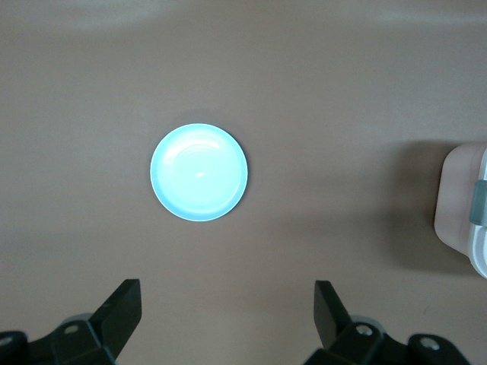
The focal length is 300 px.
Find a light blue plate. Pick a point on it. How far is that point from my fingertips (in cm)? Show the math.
Where the fingertips would meet: at (227, 297), depth ≈ 16.4 cm
Light blue plate: at (198, 163), depth ≈ 56.7 cm
Forward = object depth − fingertip depth = 56.7 − 16.4 = 40.3 cm
Right of the fingertips ≈ -8.0 cm
Down from the fingertips ≈ -10.4 cm
Distance = √(forward² + right² + down²) = √(40.3² + (-8.0)² + (-10.4)²) = 42.4 cm
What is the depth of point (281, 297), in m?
0.595
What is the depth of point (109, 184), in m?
0.584
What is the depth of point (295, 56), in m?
0.549
